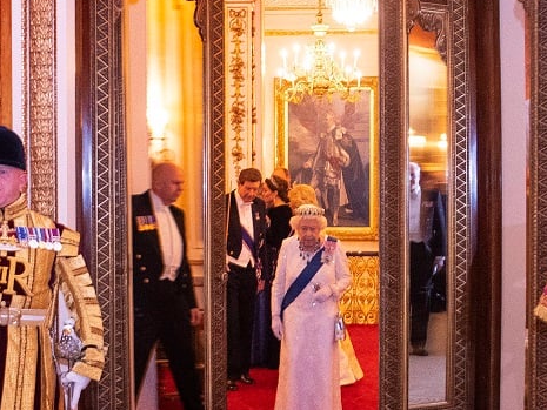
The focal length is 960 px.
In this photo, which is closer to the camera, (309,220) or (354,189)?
(309,220)

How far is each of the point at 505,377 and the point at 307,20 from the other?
8.35 meters

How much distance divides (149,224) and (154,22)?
42.7 inches

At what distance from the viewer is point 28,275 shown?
12.4ft

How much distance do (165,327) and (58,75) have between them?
1.55 meters

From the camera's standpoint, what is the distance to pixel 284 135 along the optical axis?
1238cm

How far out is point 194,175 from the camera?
5.36 meters

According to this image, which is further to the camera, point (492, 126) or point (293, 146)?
point (293, 146)

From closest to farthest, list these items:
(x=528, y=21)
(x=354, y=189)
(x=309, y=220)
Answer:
(x=528, y=21) → (x=309, y=220) → (x=354, y=189)

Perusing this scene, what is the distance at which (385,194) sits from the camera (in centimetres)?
515

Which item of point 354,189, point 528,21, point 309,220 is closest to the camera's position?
point 528,21

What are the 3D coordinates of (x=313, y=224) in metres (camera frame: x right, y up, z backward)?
(0.29, -0.14, -6.86)

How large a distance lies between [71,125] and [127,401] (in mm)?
1464

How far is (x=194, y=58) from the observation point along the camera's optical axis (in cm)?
535

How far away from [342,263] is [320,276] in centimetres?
22

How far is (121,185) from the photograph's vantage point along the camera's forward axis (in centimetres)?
492

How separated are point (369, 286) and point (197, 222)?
23.1 feet

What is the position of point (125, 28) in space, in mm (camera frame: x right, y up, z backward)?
(-760, 907, -5008)

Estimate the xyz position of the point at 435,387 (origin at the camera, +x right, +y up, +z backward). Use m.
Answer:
(0.86, -0.97, -5.05)

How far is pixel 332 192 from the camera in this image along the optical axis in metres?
12.3

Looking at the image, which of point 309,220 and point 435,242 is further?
point 309,220

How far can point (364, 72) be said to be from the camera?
41.0 ft

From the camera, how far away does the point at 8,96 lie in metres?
4.46
